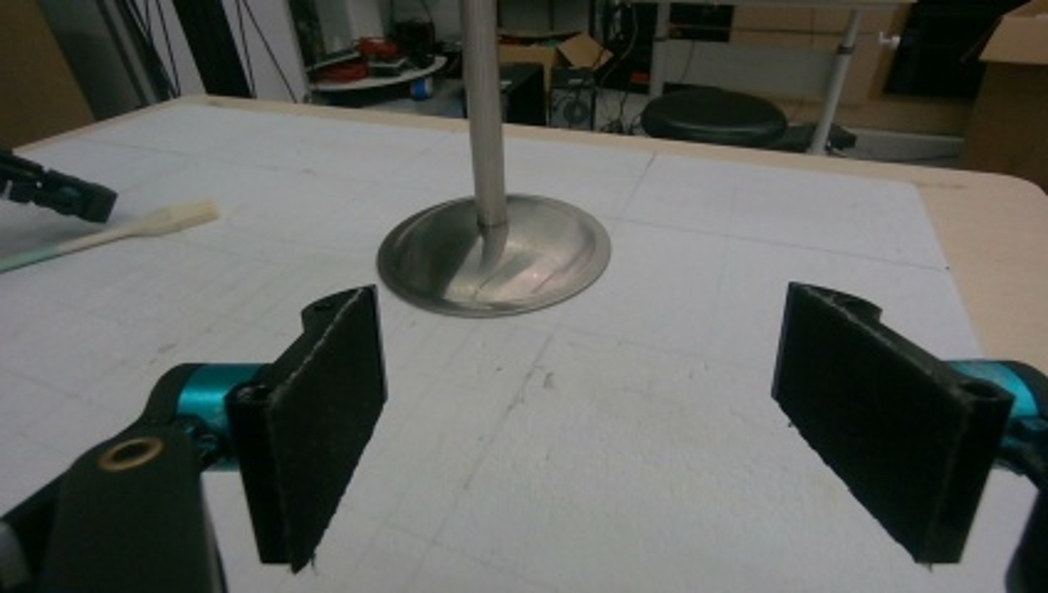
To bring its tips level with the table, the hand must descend 10.5 cm.
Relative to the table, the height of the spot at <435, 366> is 0.0 cm.
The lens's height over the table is 17.6 cm.
